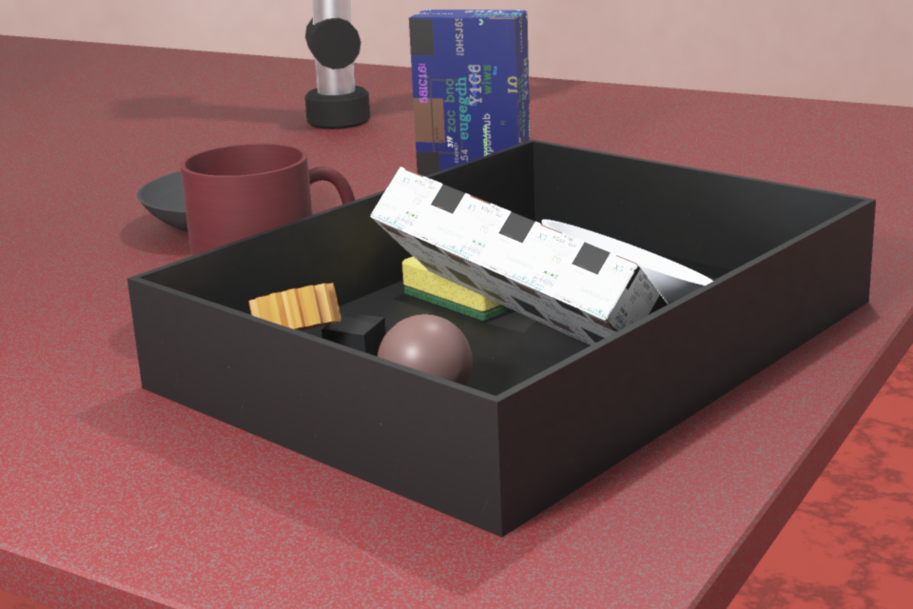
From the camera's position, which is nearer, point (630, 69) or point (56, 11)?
point (56, 11)

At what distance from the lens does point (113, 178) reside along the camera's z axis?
1.355 m

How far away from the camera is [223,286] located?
909mm

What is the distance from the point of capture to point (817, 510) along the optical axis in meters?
2.379

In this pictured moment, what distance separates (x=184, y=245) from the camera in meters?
1.149

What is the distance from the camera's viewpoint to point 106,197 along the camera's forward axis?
1293 millimetres

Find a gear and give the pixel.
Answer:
(299,307)

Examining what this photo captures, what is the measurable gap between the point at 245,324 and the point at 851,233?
0.412 metres

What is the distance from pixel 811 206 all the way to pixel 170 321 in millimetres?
450

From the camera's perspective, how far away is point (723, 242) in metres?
1.028

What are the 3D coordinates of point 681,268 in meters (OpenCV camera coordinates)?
(0.157, -0.025, 0.963)

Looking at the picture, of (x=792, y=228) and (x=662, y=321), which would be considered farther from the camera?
(x=792, y=228)

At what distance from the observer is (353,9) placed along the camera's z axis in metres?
3.395

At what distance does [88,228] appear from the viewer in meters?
1.204

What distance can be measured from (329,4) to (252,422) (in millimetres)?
762

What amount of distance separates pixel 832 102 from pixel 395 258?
700 millimetres

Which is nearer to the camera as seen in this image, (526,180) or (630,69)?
(526,180)

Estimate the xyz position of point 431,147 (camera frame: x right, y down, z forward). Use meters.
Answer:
(-0.021, -0.134, 1.175)
